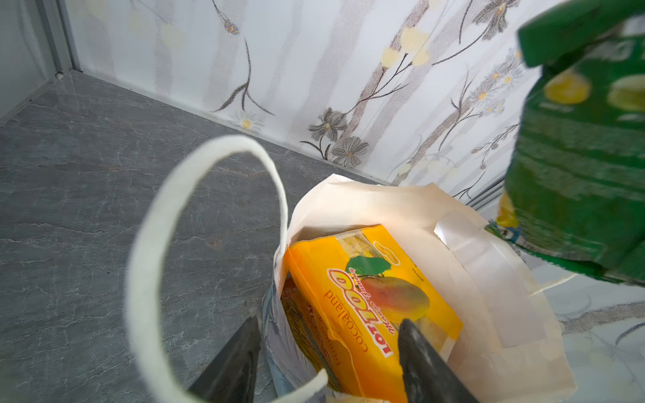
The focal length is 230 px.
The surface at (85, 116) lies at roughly 356 millimeters from the camera.
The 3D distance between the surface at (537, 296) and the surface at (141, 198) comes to 484 millimeters.
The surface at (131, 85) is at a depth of 447 millimeters.
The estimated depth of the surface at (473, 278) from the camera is 237 millimeters.
